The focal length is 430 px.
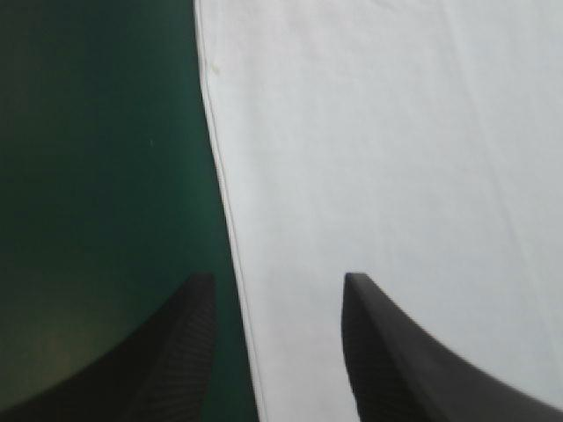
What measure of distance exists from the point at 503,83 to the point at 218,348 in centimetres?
22.6

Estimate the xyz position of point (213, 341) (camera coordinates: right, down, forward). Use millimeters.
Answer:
(-17, 40, 114)

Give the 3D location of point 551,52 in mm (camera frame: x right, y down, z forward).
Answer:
(169, -85, 271)

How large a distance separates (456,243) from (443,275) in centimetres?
2.0

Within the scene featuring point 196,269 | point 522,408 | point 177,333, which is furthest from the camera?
point 196,269

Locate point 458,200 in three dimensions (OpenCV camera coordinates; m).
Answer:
(0.103, 0.007, 0.249)

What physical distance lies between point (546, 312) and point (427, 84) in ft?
0.471

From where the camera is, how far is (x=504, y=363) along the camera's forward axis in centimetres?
23.3

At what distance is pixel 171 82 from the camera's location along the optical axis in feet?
0.837

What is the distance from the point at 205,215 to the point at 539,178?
0.634 ft

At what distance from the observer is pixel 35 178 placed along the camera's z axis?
9.45 inches

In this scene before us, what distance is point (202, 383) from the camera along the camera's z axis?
10.4 cm

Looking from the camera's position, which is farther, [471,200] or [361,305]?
[471,200]

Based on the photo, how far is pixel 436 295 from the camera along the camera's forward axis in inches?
9.37

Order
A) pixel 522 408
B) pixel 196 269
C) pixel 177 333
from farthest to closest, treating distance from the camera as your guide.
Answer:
pixel 196 269
pixel 177 333
pixel 522 408

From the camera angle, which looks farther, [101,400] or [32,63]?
[32,63]

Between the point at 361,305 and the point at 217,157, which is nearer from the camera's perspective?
the point at 361,305

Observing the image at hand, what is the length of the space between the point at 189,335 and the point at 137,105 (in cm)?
19.0

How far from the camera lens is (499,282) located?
24.1 centimetres

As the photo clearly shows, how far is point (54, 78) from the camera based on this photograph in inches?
9.94

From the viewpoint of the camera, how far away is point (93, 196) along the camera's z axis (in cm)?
23.9

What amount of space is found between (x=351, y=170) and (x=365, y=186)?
1.3cm

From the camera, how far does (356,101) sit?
0.259 m
